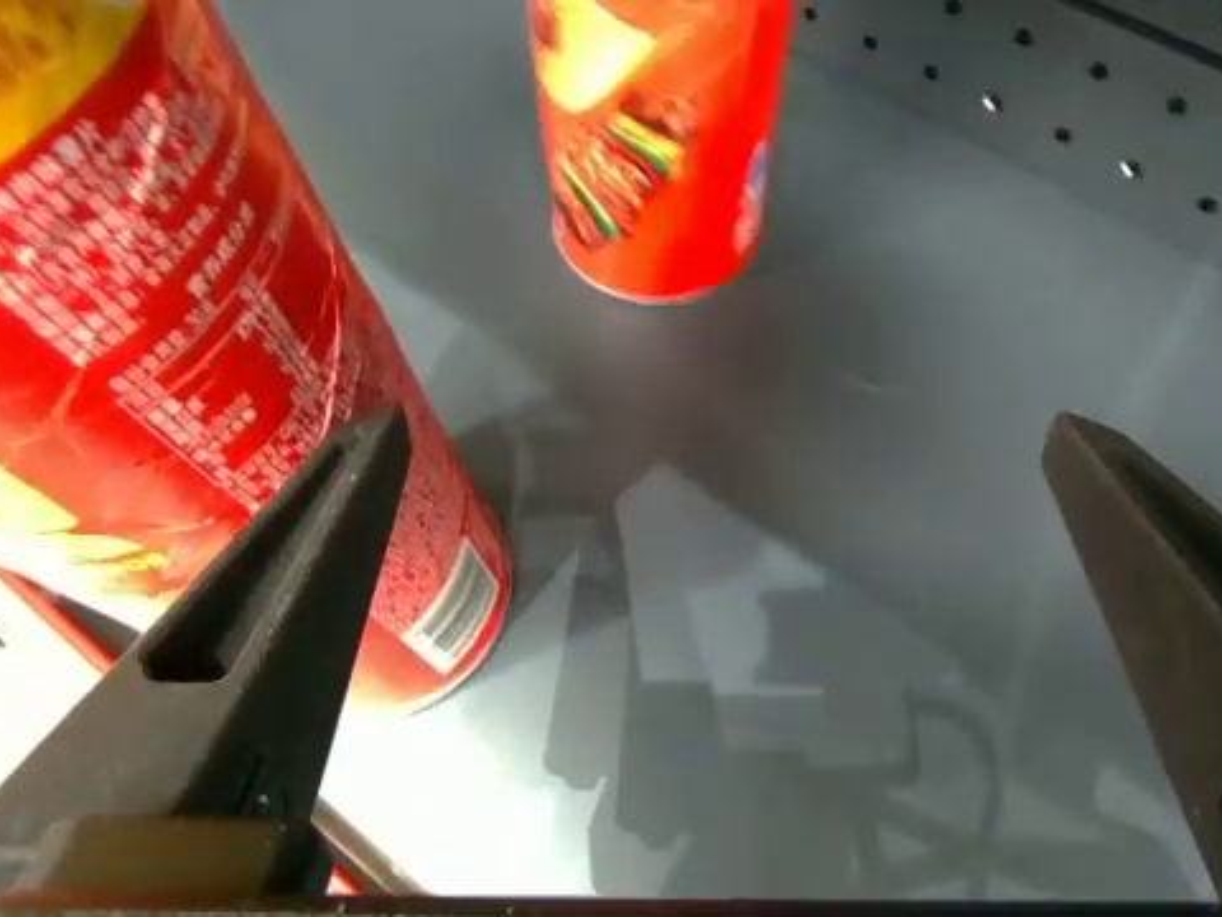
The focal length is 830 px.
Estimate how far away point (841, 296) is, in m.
0.284
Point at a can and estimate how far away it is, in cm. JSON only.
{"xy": [658, 67], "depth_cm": 20.5}
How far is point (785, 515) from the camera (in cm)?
24.7
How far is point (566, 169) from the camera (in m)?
0.248
